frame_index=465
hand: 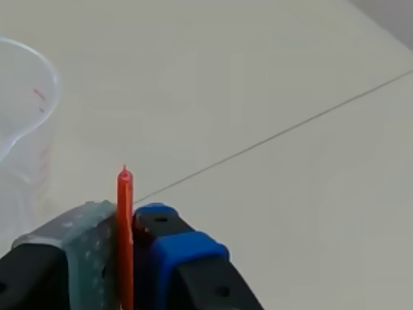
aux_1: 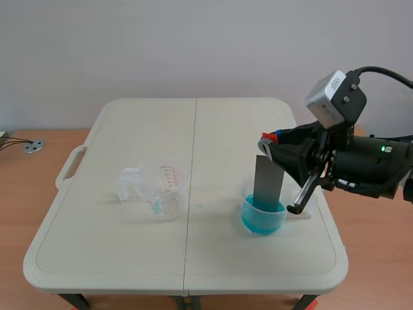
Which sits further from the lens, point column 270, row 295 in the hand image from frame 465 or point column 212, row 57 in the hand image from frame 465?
Point column 212, row 57 in the hand image from frame 465
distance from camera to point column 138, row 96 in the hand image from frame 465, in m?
0.416 m
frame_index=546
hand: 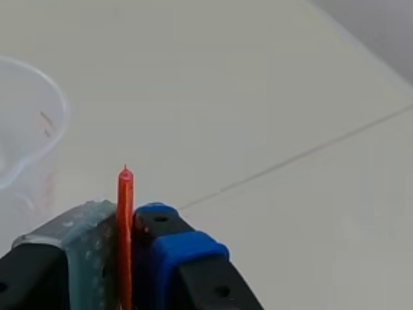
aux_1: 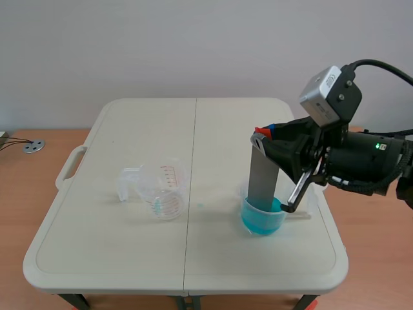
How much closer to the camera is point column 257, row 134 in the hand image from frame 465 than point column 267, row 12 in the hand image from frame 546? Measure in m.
0.141 m
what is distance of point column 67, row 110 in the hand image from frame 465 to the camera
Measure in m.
0.393 m
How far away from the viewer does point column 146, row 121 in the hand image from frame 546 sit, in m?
0.417 m
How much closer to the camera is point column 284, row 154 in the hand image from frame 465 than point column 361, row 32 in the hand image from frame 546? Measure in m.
0.305 m
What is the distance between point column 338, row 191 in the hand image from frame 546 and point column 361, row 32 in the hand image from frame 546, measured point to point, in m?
0.357 m
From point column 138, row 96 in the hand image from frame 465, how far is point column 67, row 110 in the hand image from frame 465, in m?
0.053 m
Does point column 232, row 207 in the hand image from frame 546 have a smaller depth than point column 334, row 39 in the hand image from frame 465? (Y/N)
Y
